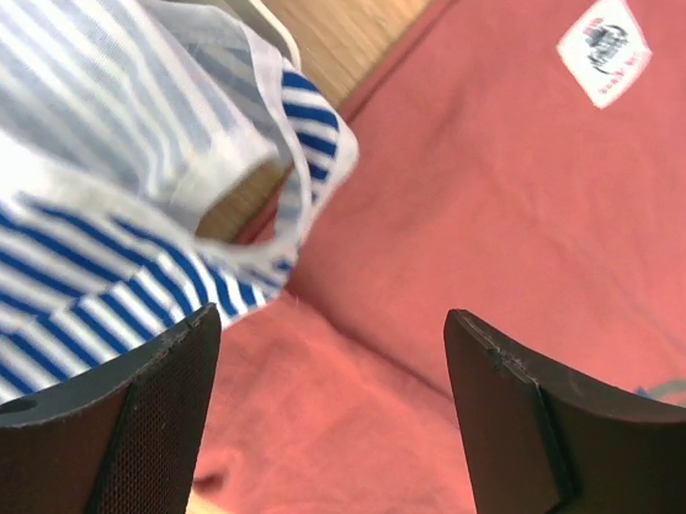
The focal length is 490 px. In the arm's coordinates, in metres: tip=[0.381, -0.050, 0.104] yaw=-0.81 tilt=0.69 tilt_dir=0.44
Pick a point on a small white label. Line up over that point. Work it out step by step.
Small white label: pixel (605, 51)
Where the gripper would land: (290, 260)
Gap right in the image ≈ 0.162 m
Gap up in the image ≈ 0.102 m
Image right, in the arm's axes = (cos(yaw), sin(yaw)) = (cos(-0.81), sin(-0.81)) = (0.689, -0.724)
Image up, in the arm's axes = (-sin(yaw), cos(yaw)) = (0.724, 0.689)
Move = gap right × image right + gap up × image up = 0.162 × (0.689, -0.724) + 0.102 × (0.724, 0.689) = (0.185, -0.047) m
Goal = tip + move = (0.381, -0.050) + (0.185, -0.047) = (0.566, -0.097) m
Distance to move = √(0.185² + (-0.047)²) = 0.191 m
Already lined up (within 0.02 m)? 0.191 ≥ 0.02, so no
